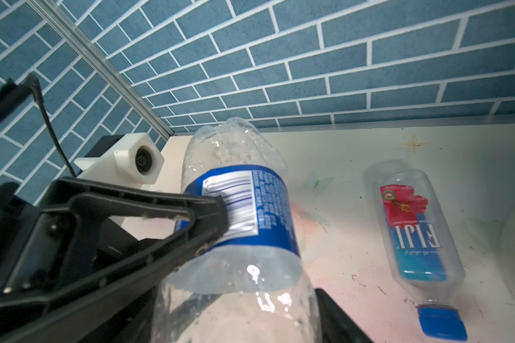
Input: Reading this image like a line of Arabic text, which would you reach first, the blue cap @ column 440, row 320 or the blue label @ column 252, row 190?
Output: the blue cap
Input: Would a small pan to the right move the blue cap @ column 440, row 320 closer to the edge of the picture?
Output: no
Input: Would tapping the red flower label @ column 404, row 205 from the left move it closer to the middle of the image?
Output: no
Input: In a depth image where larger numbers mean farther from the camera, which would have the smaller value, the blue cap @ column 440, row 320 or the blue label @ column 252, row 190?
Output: the blue label
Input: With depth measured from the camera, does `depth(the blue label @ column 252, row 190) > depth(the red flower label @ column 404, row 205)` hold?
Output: no
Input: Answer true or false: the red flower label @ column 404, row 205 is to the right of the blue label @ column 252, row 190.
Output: true
